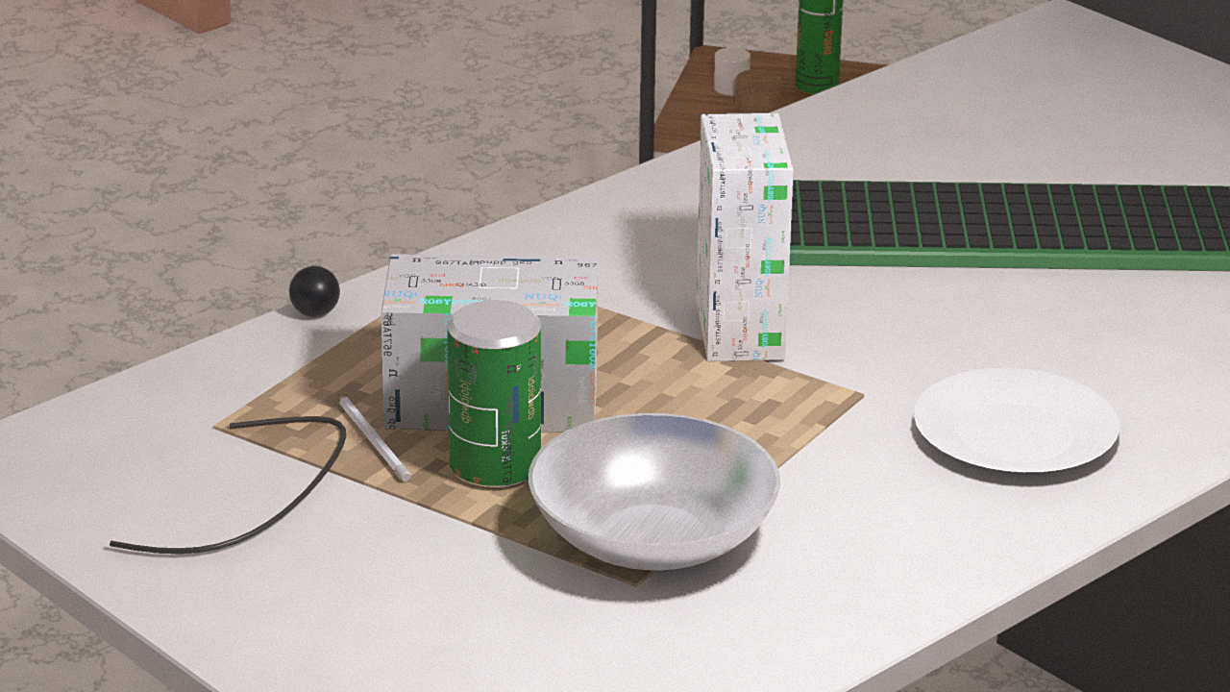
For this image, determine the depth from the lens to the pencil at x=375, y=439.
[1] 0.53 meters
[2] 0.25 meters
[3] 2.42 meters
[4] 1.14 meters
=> 3
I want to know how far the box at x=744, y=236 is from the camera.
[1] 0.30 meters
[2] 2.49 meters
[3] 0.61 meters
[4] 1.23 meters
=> 2
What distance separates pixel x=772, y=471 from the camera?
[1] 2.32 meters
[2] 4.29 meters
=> 1
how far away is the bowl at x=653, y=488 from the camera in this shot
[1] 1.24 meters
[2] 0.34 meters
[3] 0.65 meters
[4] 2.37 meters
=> 4
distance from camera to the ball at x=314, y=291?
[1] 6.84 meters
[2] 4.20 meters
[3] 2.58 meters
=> 3
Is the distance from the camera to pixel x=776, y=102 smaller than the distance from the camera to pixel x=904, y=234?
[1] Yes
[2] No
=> 2
